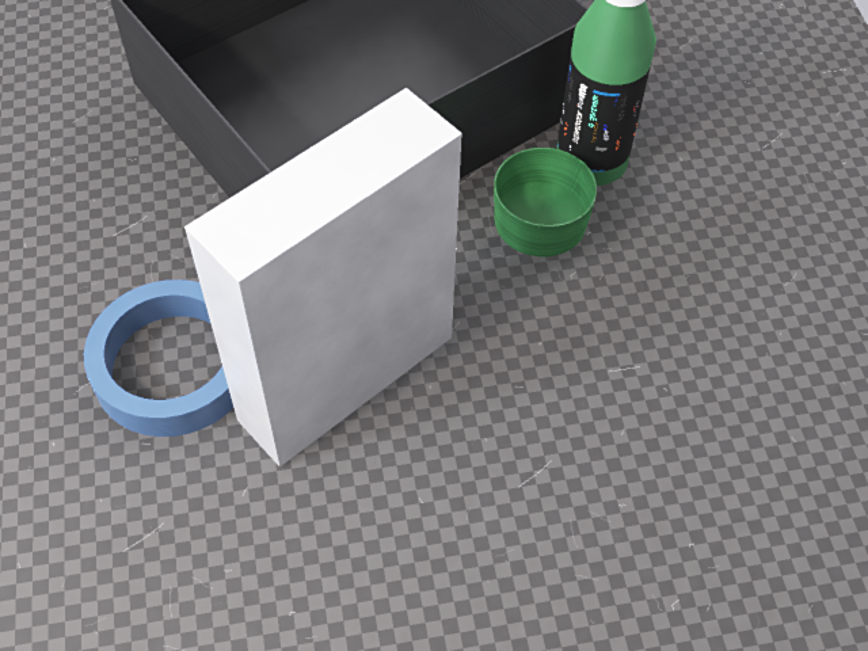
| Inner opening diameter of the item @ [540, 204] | 6.6 cm |
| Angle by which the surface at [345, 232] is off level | 90° |
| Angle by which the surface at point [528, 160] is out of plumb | 3° |
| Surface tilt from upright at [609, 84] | 0° |
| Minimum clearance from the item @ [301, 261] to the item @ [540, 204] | 7.7 cm |
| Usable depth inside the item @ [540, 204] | 3.2 cm |
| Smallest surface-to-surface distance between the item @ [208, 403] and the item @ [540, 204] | 18.2 cm |
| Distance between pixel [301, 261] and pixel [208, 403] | 16.5 cm |
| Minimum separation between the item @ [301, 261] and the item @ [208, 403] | 0.8 cm |
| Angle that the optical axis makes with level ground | 57° |
